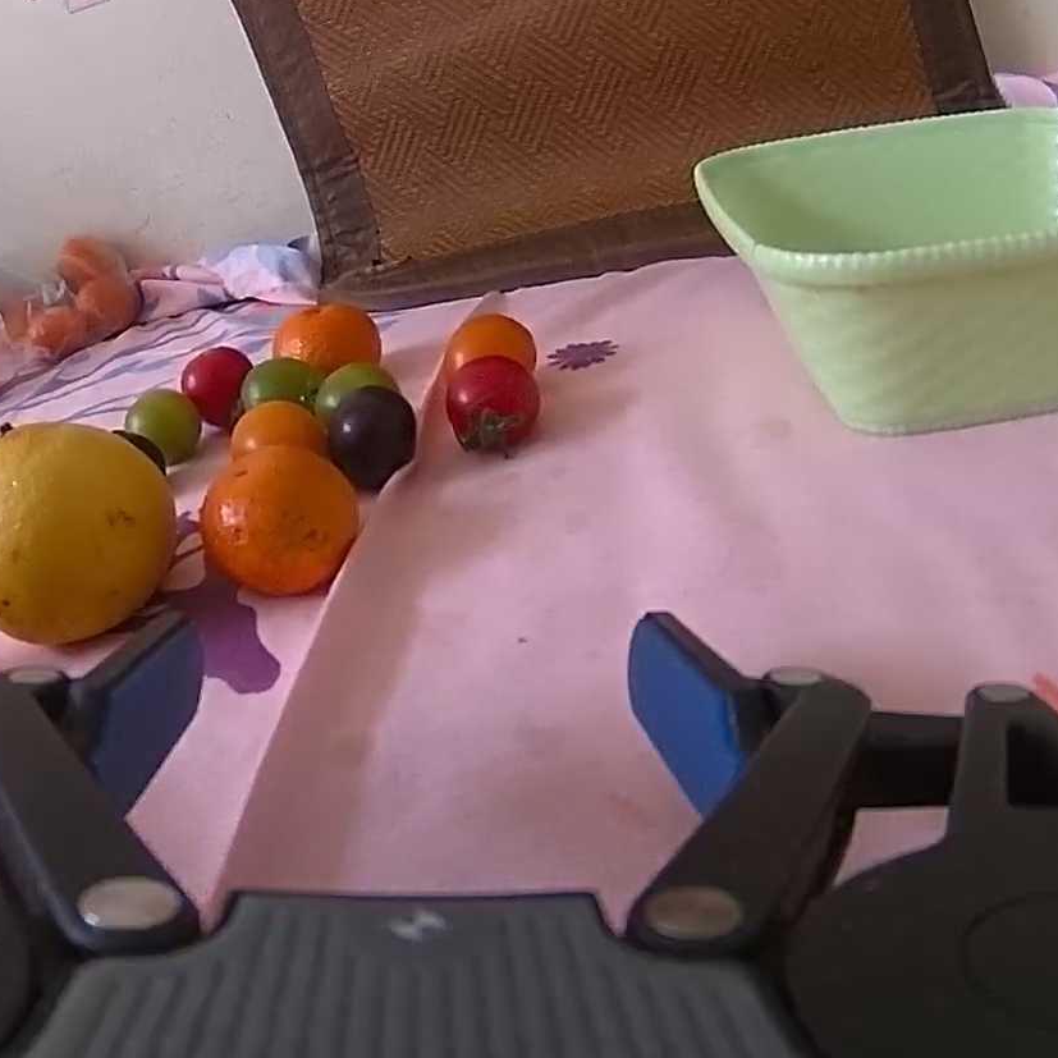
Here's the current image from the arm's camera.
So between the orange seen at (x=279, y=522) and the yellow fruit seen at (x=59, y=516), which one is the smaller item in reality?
The orange.
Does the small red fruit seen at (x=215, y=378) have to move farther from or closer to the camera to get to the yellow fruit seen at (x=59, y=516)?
Closer.
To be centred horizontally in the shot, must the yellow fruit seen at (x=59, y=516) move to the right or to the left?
Right.
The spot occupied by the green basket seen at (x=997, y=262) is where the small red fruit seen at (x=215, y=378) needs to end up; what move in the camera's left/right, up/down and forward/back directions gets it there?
Right: 0.207 m; up: 0.023 m; back: 0.167 m.
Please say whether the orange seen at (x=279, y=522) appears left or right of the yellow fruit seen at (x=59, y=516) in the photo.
Right.
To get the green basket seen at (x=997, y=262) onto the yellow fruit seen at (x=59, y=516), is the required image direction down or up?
Down.
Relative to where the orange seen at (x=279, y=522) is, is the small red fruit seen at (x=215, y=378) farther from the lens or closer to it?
Farther.
